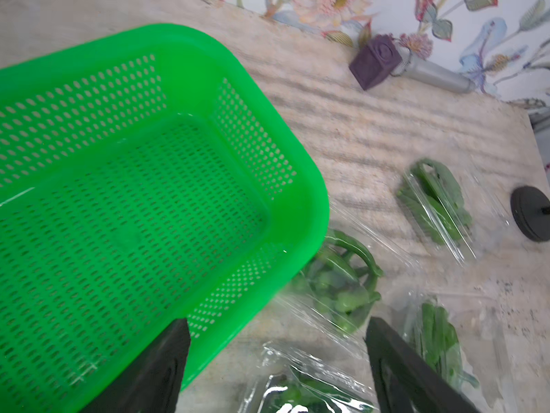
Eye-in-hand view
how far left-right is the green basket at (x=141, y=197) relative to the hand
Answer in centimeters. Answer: Left: 16.1 centimeters
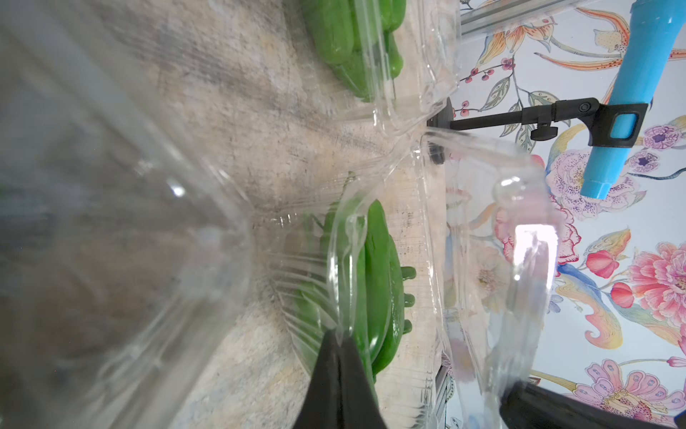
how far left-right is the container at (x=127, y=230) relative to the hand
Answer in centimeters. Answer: Left: 7.3 centimeters
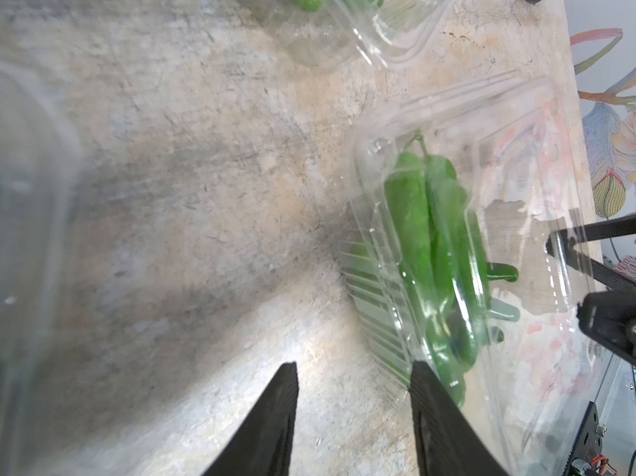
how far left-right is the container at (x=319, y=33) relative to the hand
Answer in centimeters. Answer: Left: 1.8 centimeters
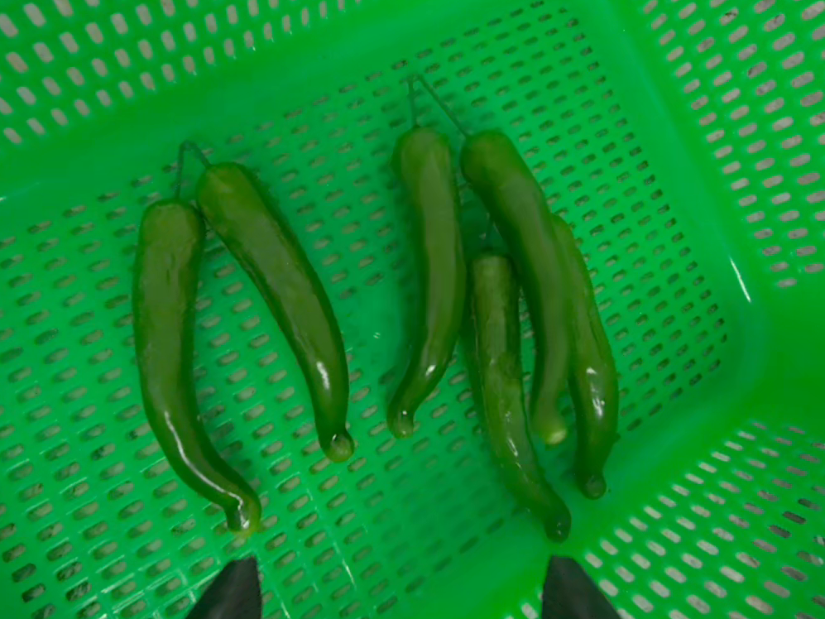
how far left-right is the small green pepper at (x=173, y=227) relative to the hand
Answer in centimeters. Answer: Left: 7.3 centimeters
